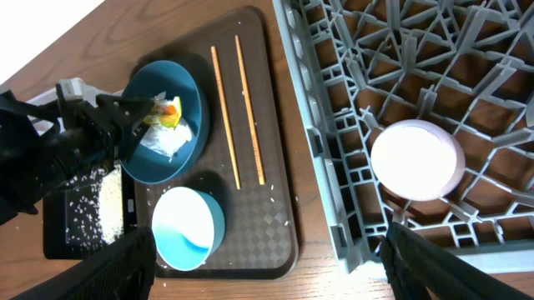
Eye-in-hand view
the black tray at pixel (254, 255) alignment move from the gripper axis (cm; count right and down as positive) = -1.5, 22.9
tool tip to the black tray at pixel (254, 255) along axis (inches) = 8.5
